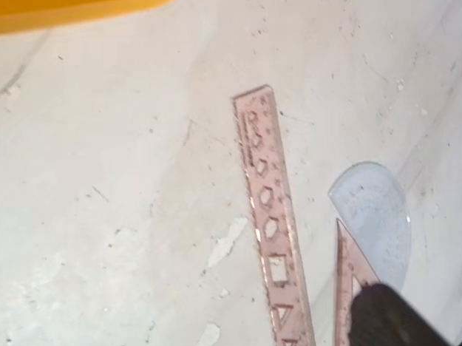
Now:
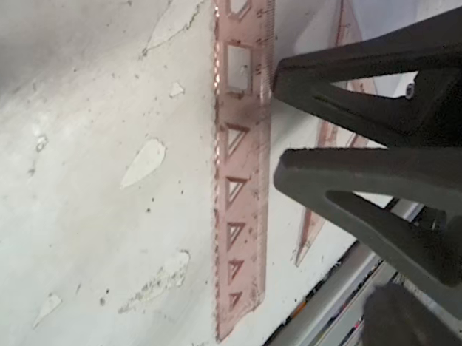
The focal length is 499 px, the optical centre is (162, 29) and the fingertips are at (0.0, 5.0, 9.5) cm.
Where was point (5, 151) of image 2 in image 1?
[135, 329]
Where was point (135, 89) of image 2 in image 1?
[199, 293]
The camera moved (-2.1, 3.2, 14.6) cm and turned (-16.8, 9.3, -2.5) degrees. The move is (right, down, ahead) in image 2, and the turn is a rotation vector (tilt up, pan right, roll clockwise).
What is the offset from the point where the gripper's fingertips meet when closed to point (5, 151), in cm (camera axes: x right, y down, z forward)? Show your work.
Same point in image 1: (135, 329)
Lens distortion: small
With the camera's turn undone = (135, 329) rotated by (16.8, -9.3, 2.5) degrees = (51, 157)
Disparity in x = 51 - 5 = 46 px
Pixels from centre = 51 - 162 = -111 px
Depth = (focal length × move right - pixels from centre × move ahead) / disparity = (499 × (-2.1) - (-111) × 14.6) / 46 = (-1047.9 - (-1620.6)) / 46 = 572.7 / 46 = 12.5 cm
Right of the camera ≈ -3.9 cm
Down from the camera ≈ 2.8 cm
Offset = (right, down, depth) - fingertips = (-3.9, 2.8, 12.5) - (0.0, 5.0, 9.5) = (-3.9, -2.2, 3.0) cm
Between the fingers? no
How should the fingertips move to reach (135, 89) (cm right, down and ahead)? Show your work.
Same point in image 1: (199, 293)
Lens distortion: small, but non-square pixels can throw off triangulation
Estimated depth ≈ 14.5 cm
Right of the camera = (x - centre x) × depth / focal length = (135 - 162) × 14.5 / 499 = -0.8 cm
Down from the camera = (y - centre y) × depth / focal length = (89 - 29) × 14.5 / 499 = 1.7 cm
Offset = (right, down, depth) - fingertips = (-0.8, 1.7, 14.5) - (0.0, 5.0, 9.5) = (-0.8, -3.3, 5.0) cm
Between the fingers? no
